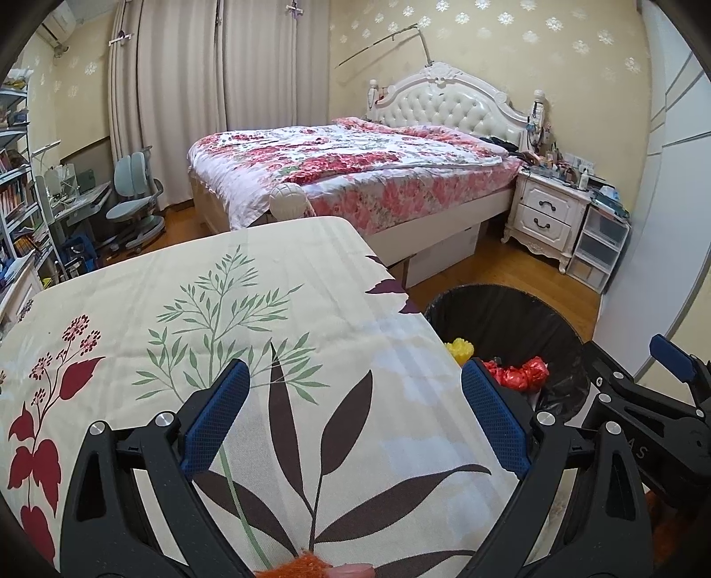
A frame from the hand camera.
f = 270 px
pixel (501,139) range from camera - 1.74 meters
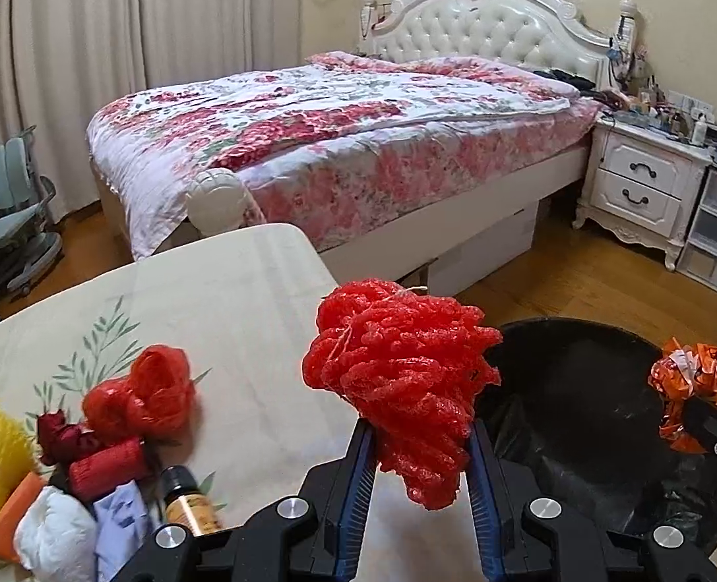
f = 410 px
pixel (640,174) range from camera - 1.38 meters
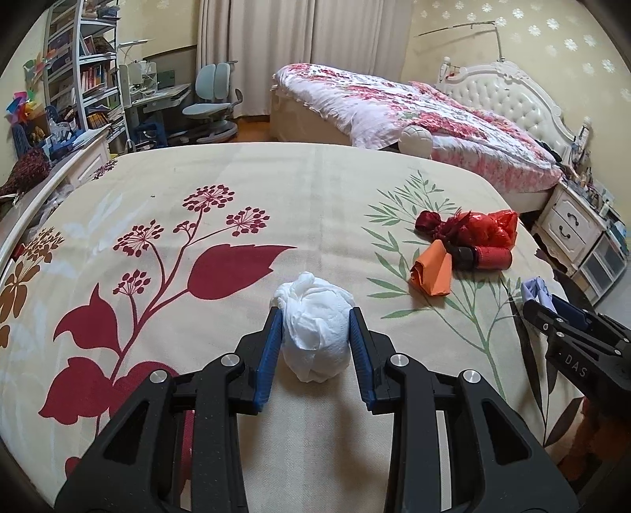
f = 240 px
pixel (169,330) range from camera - 0.13 meters
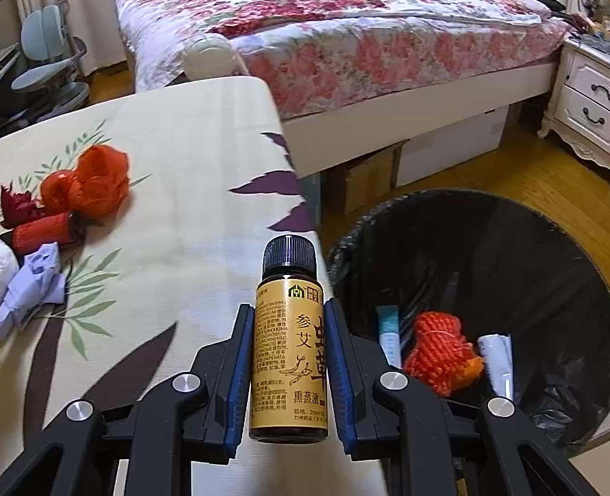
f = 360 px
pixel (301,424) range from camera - 0.09 meters
